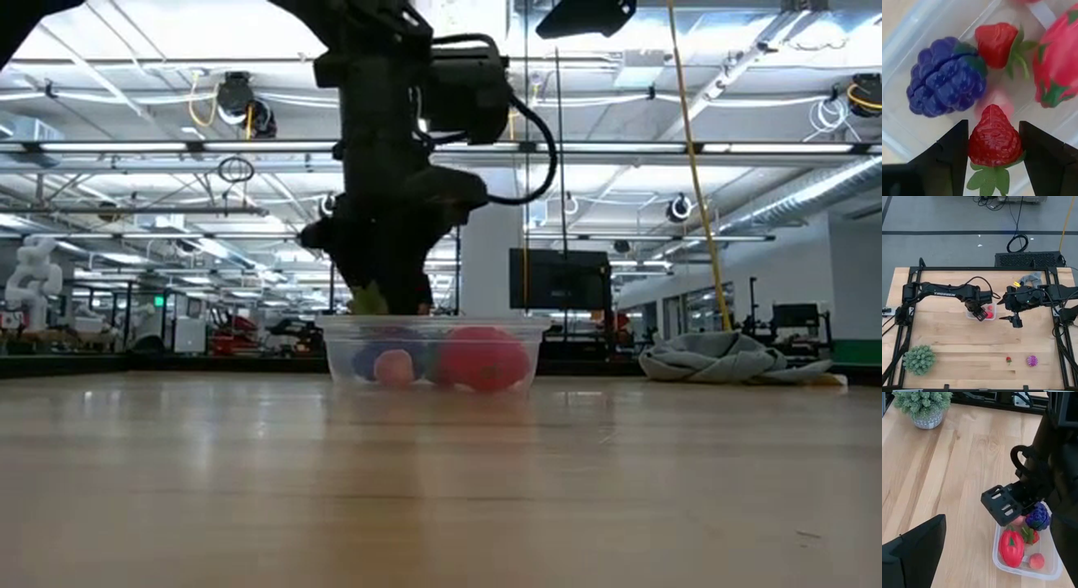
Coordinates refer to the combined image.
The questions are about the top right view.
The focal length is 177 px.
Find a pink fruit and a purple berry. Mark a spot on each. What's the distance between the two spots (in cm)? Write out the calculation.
Pink fruit: pixel (1076, 51), depth ~ 10.1 cm
Purple berry: pixel (946, 76), depth ~ 10.2 cm
Gap across the image ~ 7.6 cm
Depth gap = 10.2 - 10.1 = 0.1 cm
Distance = sqrt(gap across the image**2 + depth gap**2) = sqrt(7.6**2 + 0.1**2) = 7.6 cm
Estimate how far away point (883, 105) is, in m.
0.152
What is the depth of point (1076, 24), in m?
0.101
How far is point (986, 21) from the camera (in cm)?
13.7
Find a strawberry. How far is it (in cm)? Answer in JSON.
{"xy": [993, 138], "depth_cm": 9.2}
